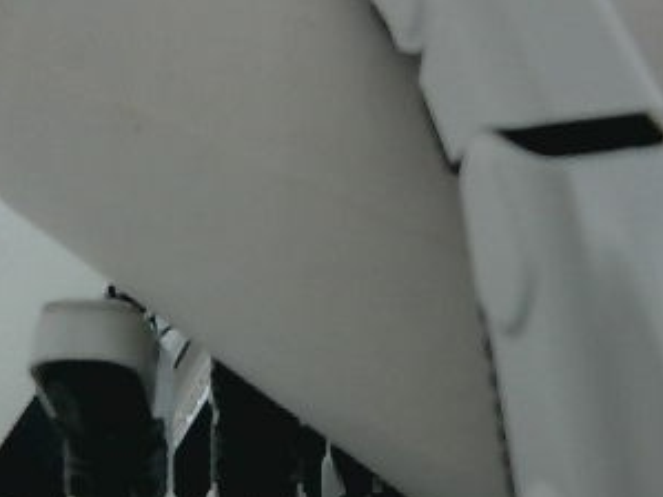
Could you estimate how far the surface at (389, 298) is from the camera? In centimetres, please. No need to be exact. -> Roughly 12 cm
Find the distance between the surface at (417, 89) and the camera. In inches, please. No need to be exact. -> Roughly 5 in
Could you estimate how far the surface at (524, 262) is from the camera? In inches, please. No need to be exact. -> Roughly 4 in
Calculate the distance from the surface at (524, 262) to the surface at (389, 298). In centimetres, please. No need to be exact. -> Roughly 3 cm
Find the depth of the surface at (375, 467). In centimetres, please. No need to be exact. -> Roughly 13 cm
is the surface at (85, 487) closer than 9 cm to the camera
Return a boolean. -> False
